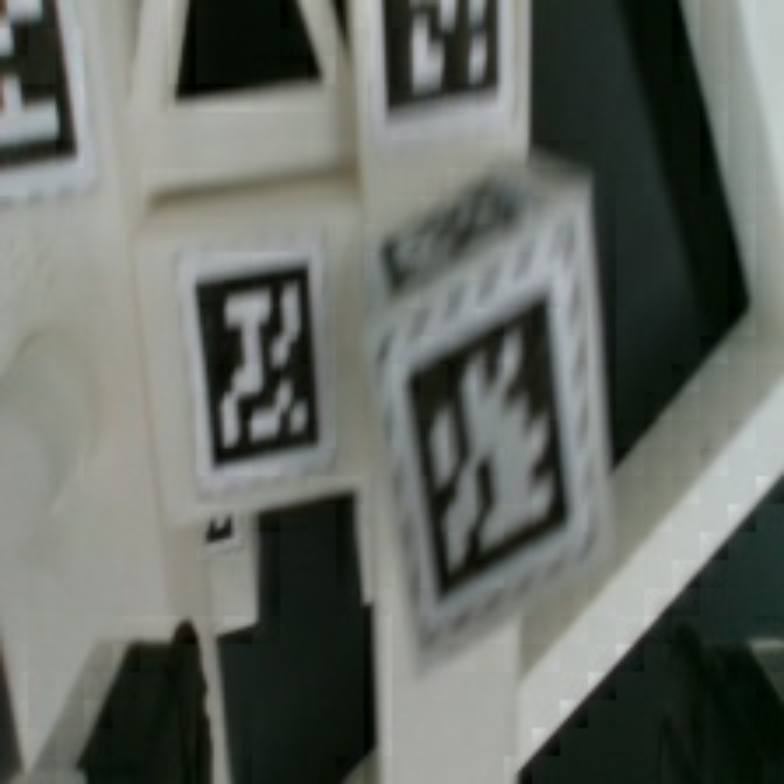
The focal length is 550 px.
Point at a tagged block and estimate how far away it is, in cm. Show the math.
Pixel: (484, 348)
Endpoints: (384, 414), (604, 398)
Span in the image = √((604 - 384)² + (414 - 398)²) = 221 px
Actual span ≈ 3.3 cm
Depth = focal length × actual span / span in the image = 550 × 3.3 / 221 = 8.2 cm
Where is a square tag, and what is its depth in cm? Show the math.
Pixel: (253, 323)
Endpoints: (191, 373), (323, 361)
Span in the image = √((323 - 191)² + (373 - 361)²) = 133 px
Actual span ≈ 2.5 cm
Depth = focal length × actual span / span in the image = 550 × 2.5 / 133 = 10.3 cm
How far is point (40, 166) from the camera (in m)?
0.10
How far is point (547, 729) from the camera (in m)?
0.21
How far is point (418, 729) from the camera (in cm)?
12.7
